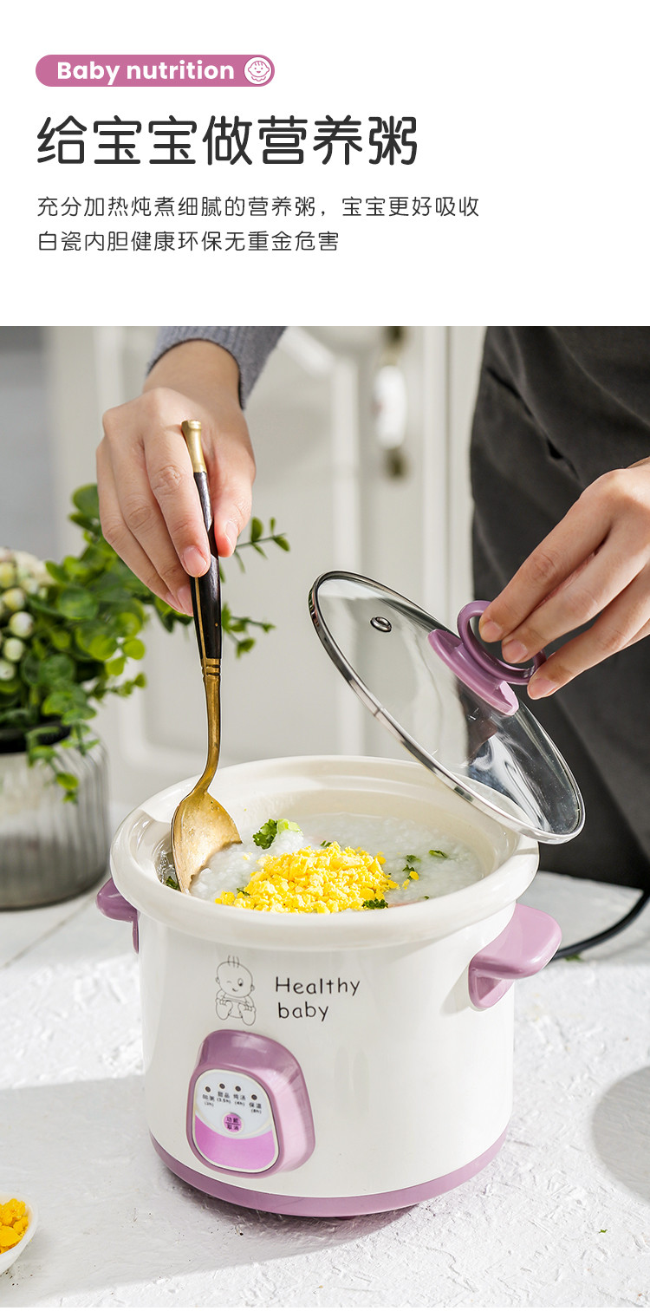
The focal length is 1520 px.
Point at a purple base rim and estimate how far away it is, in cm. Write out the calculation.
Location: (328, 1203)
Edge pixels: (178, 1177), (493, 1157)
Size in the image = sqrt((493 - 178)^2 + (1177 - 1157)^2) = 316 px
True size ≈ 12.7 cm
Depth = focal length * true size / size in the image = 1520 * 12.7 / 316 = 61.1 cm
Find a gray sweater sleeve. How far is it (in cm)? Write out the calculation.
Location: (230, 341)
Edge pixels: (156, 338), (269, 354)
Size in the image = sqrt((269 - 156)^2 + (354 - 338)^2) = 114 px
True size ≈ 6.3 cm
Depth = focal length * true size / size in the image = 1520 * 6.3 / 114 = 84.0 cm
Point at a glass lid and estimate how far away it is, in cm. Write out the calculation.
Location: (448, 703)
Edge pixels: (320, 577), (577, 831)
Size in the image = sqrt((577 - 320)^2 + (831 - 577)^2) = 361 px
True size ≈ 15.6 cm
Depth = focal length * true size / size in the image = 1520 * 15.6 / 361 = 65.7 cm
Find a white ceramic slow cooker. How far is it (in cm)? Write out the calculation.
Location: (350, 988)
Edge pixels: (261, 1209), (445, 632)
Size in the image = sqrt((445 - 261)^2 + (1209 - 632)^2) = 606 px
True size ≈ 24.1 cm
Depth = focal length * true size / size in the image = 1520 * 24.1 / 606 = 60.4 cm
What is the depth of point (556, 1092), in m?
0.707
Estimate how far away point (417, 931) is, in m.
0.578
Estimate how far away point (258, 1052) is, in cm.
58.7
